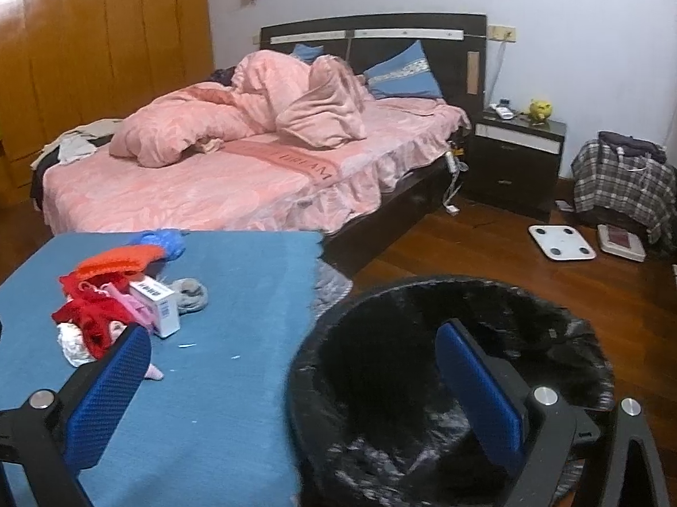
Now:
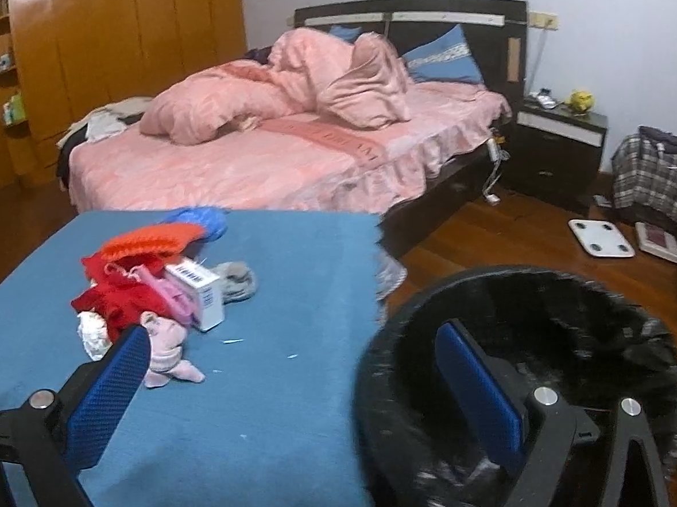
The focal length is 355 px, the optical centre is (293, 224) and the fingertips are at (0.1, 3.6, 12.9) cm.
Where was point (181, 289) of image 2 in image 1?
[143, 303]
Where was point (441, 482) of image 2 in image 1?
[349, 457]
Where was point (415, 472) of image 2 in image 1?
[327, 448]
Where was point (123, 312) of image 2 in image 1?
[96, 322]
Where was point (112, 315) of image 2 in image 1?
[86, 325]
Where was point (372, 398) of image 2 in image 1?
[297, 389]
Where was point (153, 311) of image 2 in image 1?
[119, 320]
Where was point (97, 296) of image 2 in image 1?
[74, 309]
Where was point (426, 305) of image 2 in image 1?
[352, 312]
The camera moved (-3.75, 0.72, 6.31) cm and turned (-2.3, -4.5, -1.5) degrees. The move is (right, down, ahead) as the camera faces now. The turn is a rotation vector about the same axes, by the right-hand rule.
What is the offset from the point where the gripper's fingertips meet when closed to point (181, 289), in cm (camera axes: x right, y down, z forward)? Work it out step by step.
Same point in image 1: (143, 303)
Lens distortion: too large to triangulate
Depth by eye ≈ 34.7 cm
Right of the camera ≈ -11.6 cm
Down from the camera ≈ 6.8 cm
From the fingertips = (right, down, depth) - fingertips = (-11.6, 6.8, 34.7) - (0.1, 3.6, 12.9) = (-11.7, 3.2, 21.8) cm
Between the fingers? no
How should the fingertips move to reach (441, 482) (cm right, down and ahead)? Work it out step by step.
Same point in image 1: (349, 457)
Lens distortion: too large to triangulate
Depth by eye ≈ 16.3 cm
Right of the camera ≈ 9.2 cm
Down from the camera ≈ 16.2 cm
From the fingertips = (right, down, depth) - fingertips = (9.2, 16.2, 16.3) - (0.1, 3.6, 12.9) = (9.1, 12.6, 3.4) cm
Between the fingers? no
